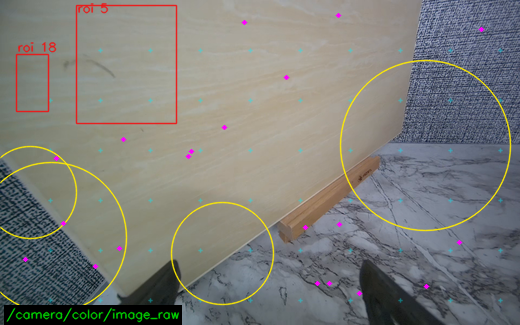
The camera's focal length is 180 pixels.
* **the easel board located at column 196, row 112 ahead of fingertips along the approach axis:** 5.7 centimetres.
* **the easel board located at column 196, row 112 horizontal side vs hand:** Left.
